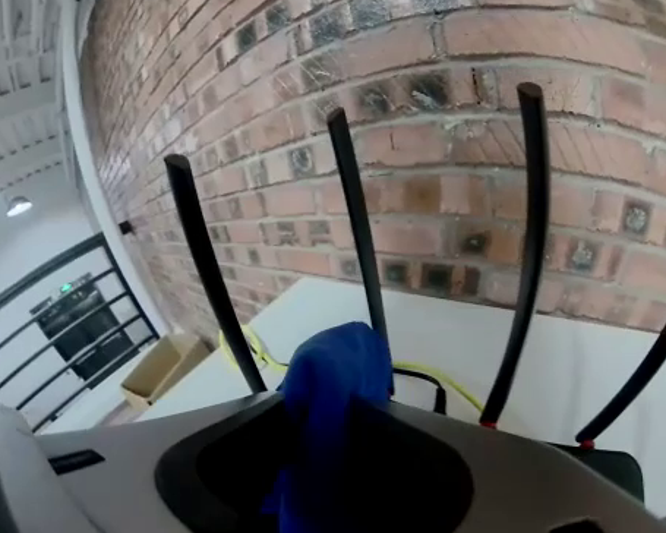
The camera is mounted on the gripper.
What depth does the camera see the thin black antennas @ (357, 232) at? 120 millimeters
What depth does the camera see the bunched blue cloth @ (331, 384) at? 89 millimeters
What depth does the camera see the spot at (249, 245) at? 513 millimeters
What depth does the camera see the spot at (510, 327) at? 240 millimeters
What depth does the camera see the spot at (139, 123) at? 556 millimeters
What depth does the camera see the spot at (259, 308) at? 625 millimeters
